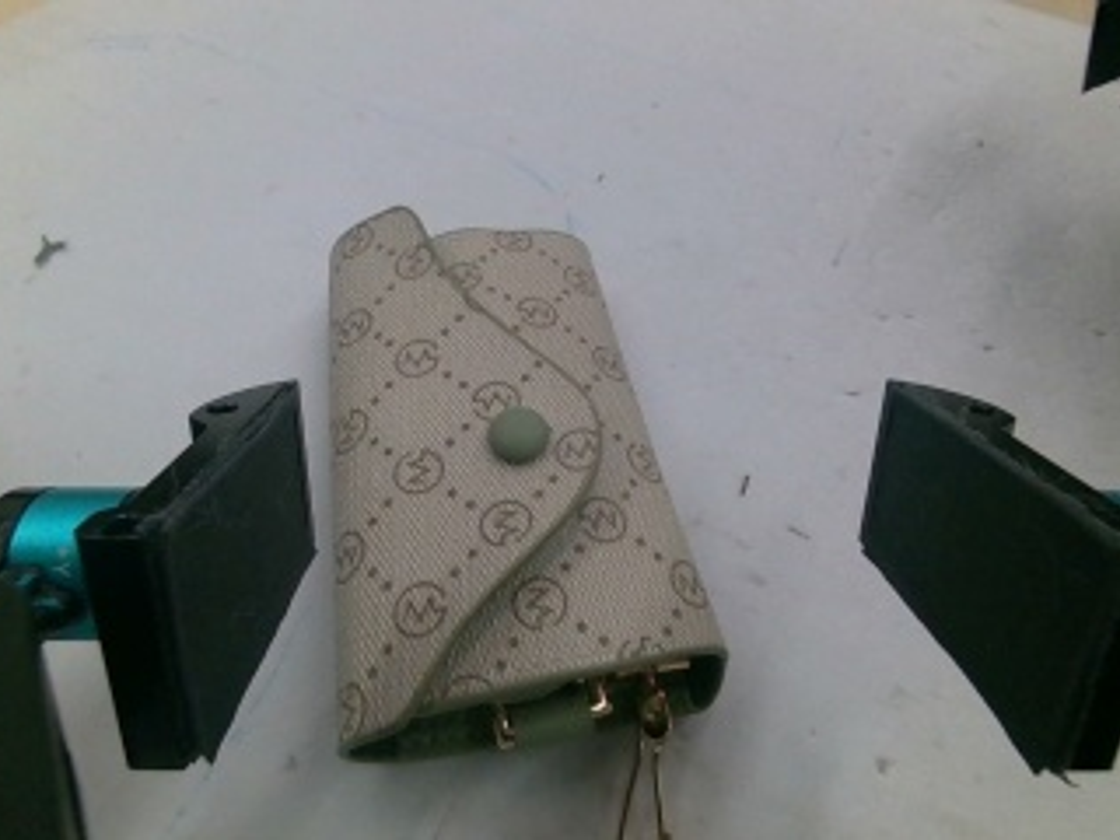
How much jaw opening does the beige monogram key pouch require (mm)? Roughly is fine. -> 52 mm.
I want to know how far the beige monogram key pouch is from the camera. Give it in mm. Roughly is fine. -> 104 mm.
